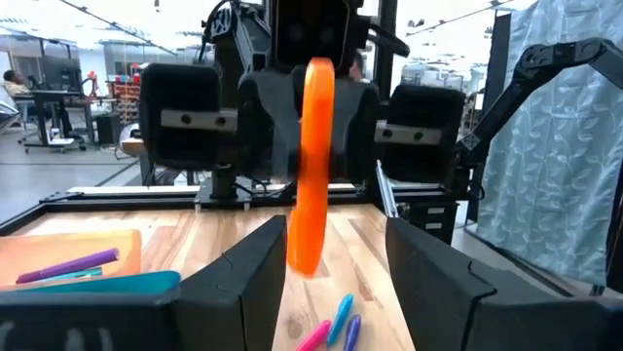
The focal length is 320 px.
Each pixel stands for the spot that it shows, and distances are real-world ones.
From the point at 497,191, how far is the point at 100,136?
5.922 m

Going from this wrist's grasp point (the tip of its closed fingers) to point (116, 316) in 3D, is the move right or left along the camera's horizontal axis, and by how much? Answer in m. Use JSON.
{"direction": "left", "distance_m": 0.032}

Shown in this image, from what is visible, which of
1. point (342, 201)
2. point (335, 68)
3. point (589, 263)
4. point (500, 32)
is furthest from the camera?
point (500, 32)

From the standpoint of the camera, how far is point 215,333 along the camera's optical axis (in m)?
0.044

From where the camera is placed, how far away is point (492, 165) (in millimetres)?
2742

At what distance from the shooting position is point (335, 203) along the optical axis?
799mm

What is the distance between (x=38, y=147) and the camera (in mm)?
5256

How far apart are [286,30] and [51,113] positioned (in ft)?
22.197

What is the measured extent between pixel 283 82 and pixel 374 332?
311mm

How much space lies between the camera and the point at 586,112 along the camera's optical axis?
2.023m

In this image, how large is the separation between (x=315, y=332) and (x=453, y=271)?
0.317m

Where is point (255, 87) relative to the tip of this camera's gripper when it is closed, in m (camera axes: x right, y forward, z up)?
(-0.041, 0.060, 0.068)

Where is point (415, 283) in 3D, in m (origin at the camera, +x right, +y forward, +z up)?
(0.027, 0.084, -0.028)

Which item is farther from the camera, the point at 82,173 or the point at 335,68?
the point at 82,173

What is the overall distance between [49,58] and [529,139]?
6.715 m

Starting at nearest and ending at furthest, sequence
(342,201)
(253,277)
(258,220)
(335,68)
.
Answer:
(253,277), (335,68), (258,220), (342,201)

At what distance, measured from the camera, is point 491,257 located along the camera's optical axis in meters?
2.534

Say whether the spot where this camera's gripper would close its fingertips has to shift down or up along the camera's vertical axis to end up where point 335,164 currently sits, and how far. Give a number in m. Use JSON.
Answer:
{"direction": "up", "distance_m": 0.025}

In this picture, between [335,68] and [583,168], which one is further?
[583,168]

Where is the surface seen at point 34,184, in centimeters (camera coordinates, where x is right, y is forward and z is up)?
(-317.6, 355.0, -7.5)

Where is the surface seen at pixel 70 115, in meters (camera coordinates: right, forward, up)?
(-4.136, 5.310, 1.064)

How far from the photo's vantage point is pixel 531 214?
95.28 inches

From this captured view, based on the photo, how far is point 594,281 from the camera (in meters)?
2.027

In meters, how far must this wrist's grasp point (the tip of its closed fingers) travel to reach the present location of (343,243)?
0.488

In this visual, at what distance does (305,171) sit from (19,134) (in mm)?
7219

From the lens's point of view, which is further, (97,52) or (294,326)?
(97,52)

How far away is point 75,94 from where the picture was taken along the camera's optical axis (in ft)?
17.055
